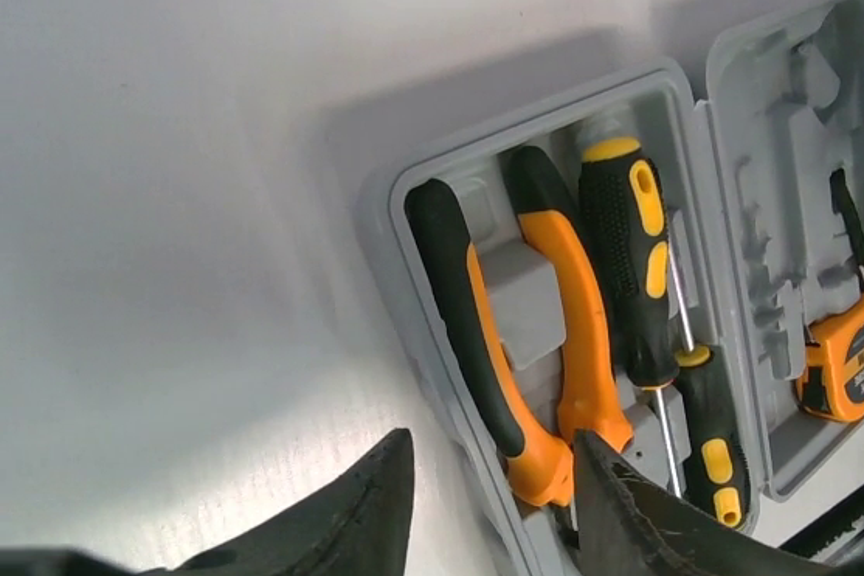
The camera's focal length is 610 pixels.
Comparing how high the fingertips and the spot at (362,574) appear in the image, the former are higher.
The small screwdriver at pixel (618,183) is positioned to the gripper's right.
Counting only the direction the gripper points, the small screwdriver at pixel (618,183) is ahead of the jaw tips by 2.9 in.
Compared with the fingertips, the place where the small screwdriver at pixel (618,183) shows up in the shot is higher.
